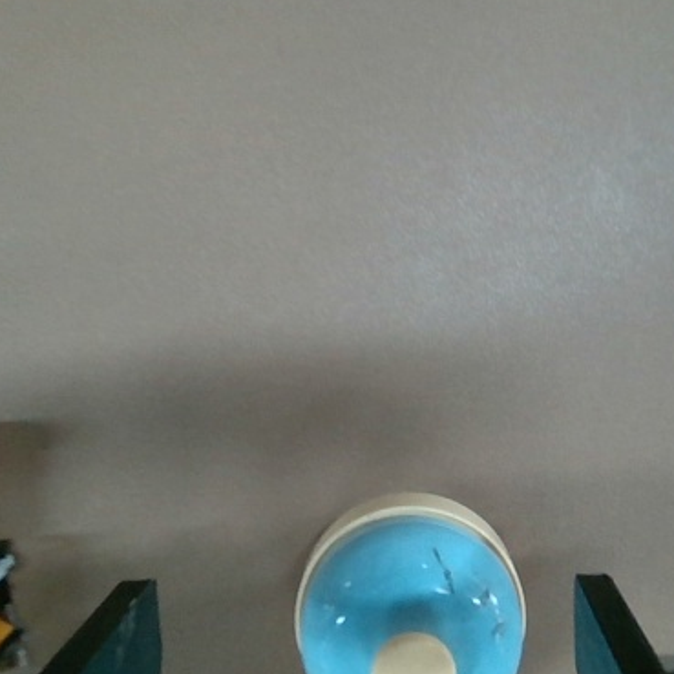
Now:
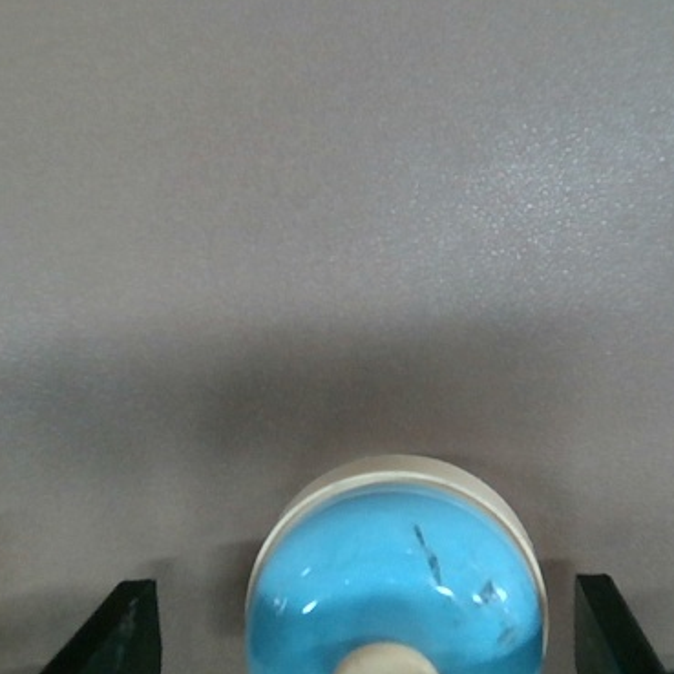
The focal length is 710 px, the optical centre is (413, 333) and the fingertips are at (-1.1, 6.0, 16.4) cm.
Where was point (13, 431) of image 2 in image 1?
[106, 463]
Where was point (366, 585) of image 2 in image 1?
[396, 593]
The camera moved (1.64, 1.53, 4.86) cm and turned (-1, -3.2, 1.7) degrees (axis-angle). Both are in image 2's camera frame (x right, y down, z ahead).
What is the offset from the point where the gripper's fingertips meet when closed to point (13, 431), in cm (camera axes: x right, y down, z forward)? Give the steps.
Match in image 1: (106, 463)
Lens distortion: small
Corrected for the turn = (106, 463) rotated by (1, 3.2, -1.7) degrees = (157, 456)
Disparity in x = 157 - 13 = 144 px
Pixels from centre = 157 - 413 = -256 px
Depth = (focal length * move right - pixels from centre * move ahead) / disparity = (710 * 1.64 - (-256) * 4.86) / 144 = (1164.4 - (-1244.16)) / 144 = 2408.56 / 144 = 16.7 cm
Right of the camera = (x - centre x) * depth / focal length = (13 - 413) * 16.7 / 710 = -9.4 cm
Down from the camera = (y - centre y) * depth / focal length = (431 - 333) * 16.7 / 710 = 2.3 cm
Offset = (right, down, depth) - fingertips = (-9.4, 2.3, 16.7) - (-1.1, 6.0, 16.4) = (-8.3, -3.7, 0.3) cm
Between the fingers? no
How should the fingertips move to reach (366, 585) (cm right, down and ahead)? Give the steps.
Match in image 1: (396, 593)
Lens distortion: small
Corrected for the turn = (396, 593) rotated by (1, 3.2, -1.7) degrees = (443, 579)
Disparity in x = 443 - 366 = 77 px
Pixels from centre = 443 - 413 = 30 px
Depth = (focal length * move right - pixels from centre * move ahead) / disparity = (710 * 1.64 - 30 * 4.86) / 77 = (1164.4 - 145.8) / 77 = 1018.6 / 77 = 13.2 cm
Right of the camera = (x - centre x) * depth / focal length = (366 - 413) * 13.2 / 710 = -0.9 cm
Down from the camera = (y - centre y) * depth / focal length = (585 - 333) * 13.2 / 710 = 4.7 cm
Offset = (right, down, depth) - fingertips = (-0.9, 4.7, 13.2) - (-1.1, 6.0, 16.4) = (0.2, -1.3, -3.2) cm
Between the fingers? maybe
